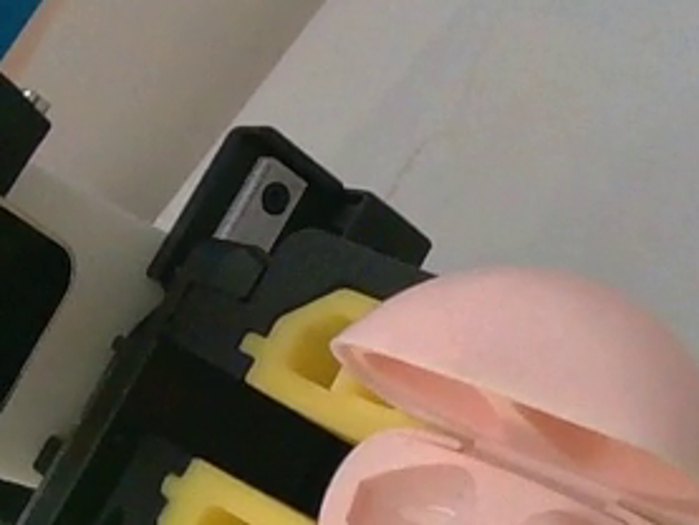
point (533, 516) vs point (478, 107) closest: point (533, 516)
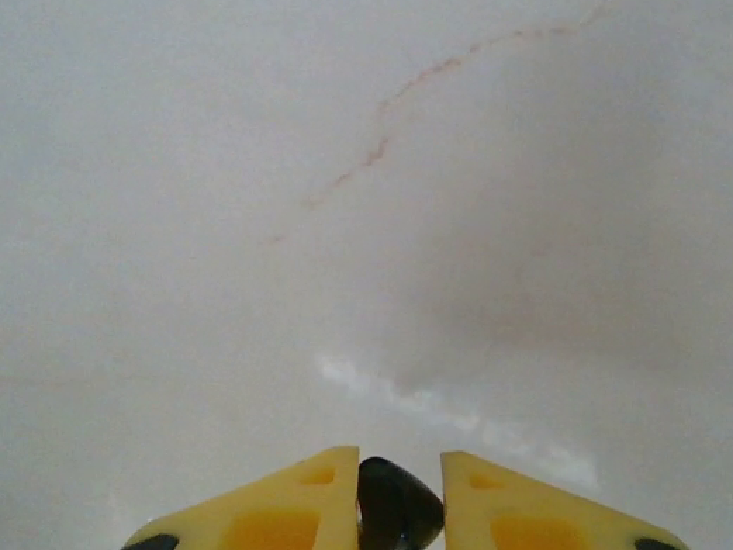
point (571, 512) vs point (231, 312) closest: point (571, 512)
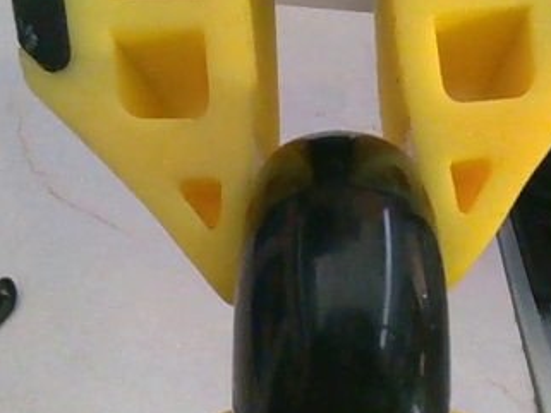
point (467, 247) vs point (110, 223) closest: point (467, 247)
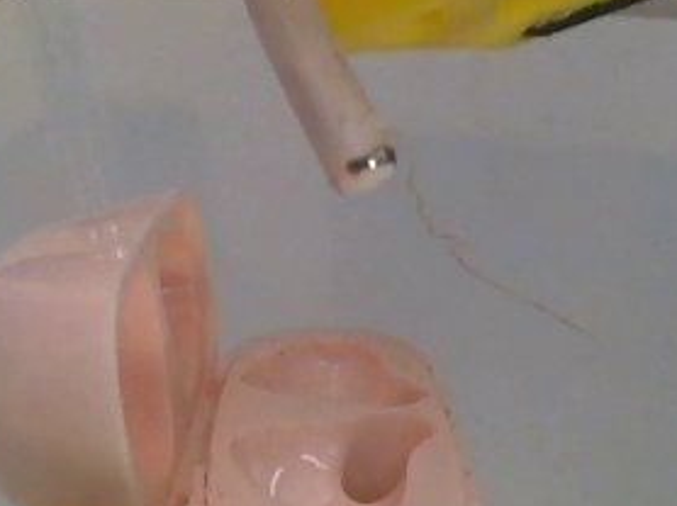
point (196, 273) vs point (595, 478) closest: point (196, 273)
